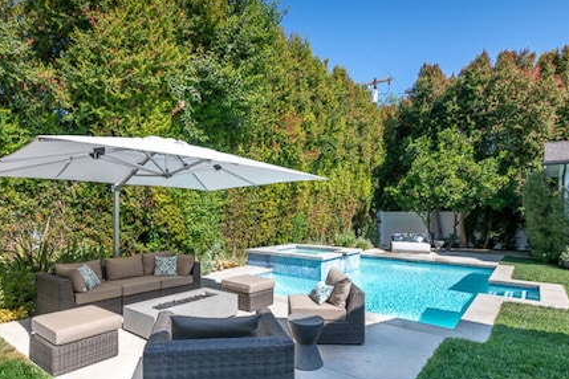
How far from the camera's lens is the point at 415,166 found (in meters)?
17.3

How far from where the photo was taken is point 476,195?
1622cm

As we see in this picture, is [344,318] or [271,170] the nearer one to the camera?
[344,318]

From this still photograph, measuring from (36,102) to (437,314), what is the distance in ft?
30.4

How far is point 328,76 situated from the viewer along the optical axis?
663 inches

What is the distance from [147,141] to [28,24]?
4.69m

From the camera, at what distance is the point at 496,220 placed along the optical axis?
725 inches

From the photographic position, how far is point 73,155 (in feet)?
16.5

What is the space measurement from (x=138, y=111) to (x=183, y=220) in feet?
9.59

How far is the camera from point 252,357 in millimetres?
2825

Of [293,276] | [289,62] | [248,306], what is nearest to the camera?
[248,306]

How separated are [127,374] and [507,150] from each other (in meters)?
18.0

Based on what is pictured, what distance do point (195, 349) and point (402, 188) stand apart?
53.8 feet

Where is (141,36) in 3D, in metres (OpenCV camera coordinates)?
(-3.29, -3.44, 8.46)

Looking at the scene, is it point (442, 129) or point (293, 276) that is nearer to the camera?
point (293, 276)

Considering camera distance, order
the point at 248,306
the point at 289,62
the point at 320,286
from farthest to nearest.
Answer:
1. the point at 289,62
2. the point at 248,306
3. the point at 320,286

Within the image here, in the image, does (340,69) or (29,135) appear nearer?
(29,135)

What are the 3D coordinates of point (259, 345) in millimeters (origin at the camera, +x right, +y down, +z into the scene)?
(-210, 1256, 2857)

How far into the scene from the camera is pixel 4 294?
589cm

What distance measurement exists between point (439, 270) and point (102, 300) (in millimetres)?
11225

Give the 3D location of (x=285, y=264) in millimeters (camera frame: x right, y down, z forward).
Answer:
(-5, 2436, 11737)

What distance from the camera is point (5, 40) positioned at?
6.37 m

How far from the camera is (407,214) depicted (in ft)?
67.1
